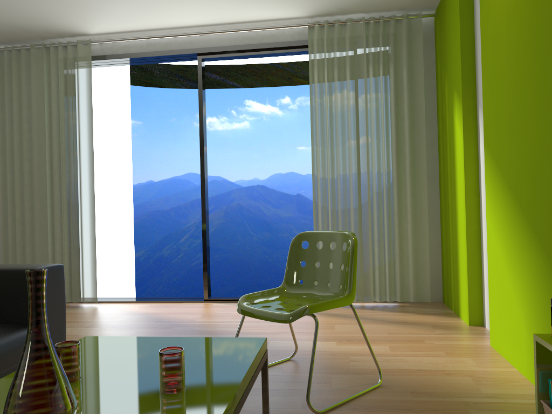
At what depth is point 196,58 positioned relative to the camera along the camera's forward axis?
4.82 m

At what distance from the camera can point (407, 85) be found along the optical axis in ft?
14.0

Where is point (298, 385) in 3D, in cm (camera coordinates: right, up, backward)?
(11, -89, -238)

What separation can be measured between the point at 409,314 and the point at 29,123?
4.04 meters

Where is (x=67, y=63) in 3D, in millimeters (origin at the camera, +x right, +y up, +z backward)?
(-2072, 1420, -4743)

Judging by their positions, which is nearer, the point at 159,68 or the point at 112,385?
the point at 112,385

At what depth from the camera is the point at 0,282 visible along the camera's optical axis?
239 cm

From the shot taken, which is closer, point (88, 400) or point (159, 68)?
point (88, 400)

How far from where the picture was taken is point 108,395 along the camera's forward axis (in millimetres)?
1398

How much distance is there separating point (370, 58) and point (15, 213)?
3784mm

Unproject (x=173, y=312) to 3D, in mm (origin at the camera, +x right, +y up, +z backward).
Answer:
(-899, -932, -4207)

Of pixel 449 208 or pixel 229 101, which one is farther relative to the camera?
pixel 229 101

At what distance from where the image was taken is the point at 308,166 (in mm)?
10727

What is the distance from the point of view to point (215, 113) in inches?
427

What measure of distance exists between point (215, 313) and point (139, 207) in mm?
6789

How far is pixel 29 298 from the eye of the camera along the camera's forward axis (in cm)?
116

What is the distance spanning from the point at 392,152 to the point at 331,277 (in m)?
2.15

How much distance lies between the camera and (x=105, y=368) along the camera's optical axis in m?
1.64

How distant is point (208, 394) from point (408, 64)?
3.67 m

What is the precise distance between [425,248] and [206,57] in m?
2.75

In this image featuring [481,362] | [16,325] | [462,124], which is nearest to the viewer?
[16,325]

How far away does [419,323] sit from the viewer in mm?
3573

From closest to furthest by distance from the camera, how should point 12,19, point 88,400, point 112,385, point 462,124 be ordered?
point 88,400, point 112,385, point 462,124, point 12,19
